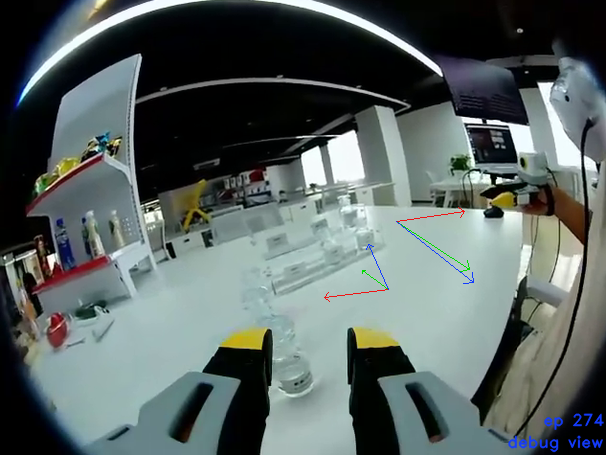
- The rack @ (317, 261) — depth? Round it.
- 46 cm
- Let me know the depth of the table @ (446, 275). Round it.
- 31 cm
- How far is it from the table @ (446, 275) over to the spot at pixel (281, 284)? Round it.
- 34 cm
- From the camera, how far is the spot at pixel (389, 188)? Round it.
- 416 cm
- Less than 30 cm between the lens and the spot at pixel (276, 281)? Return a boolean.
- False
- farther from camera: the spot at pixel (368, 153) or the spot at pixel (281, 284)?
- The spot at pixel (368, 153)
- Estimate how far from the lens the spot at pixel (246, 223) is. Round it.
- 125 cm
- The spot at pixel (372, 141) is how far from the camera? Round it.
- 426 cm
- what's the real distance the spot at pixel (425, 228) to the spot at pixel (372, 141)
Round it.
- 437 cm
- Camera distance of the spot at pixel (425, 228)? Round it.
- 60 cm
